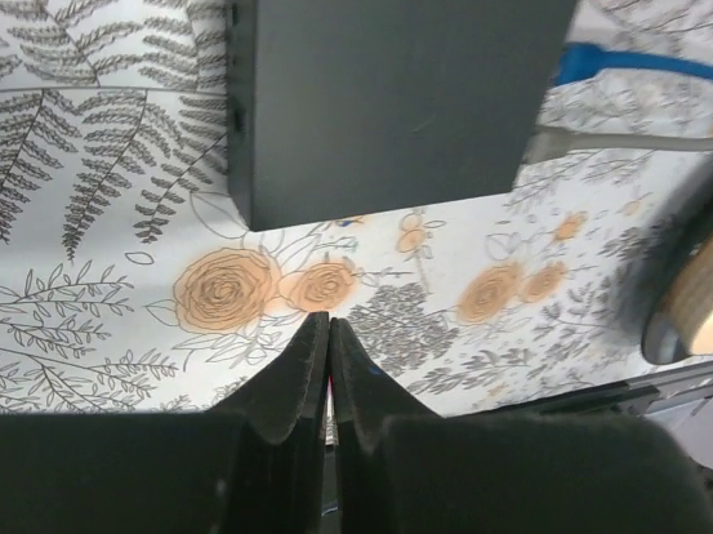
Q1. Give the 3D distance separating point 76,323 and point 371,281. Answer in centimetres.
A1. My estimate is 11.6 cm.

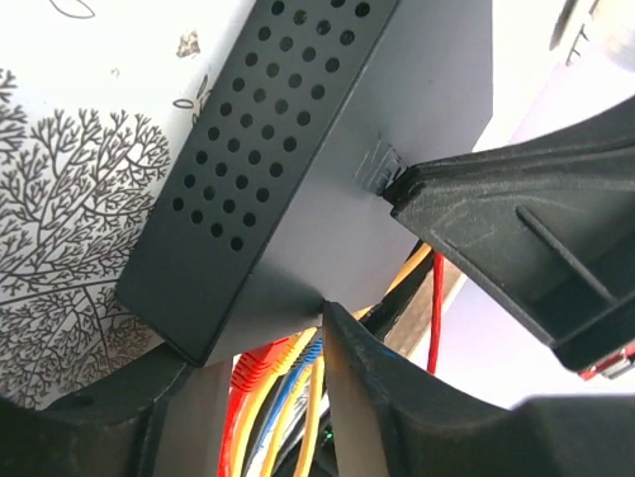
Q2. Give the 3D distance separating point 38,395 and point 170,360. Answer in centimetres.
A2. My estimate is 2.9 cm.

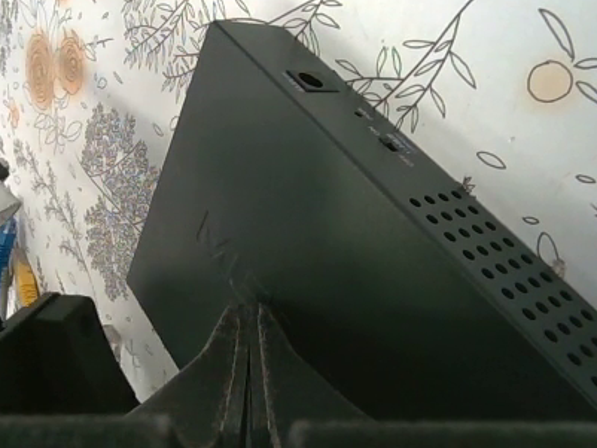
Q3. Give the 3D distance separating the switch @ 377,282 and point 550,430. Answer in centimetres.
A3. My estimate is 8.4 cm.

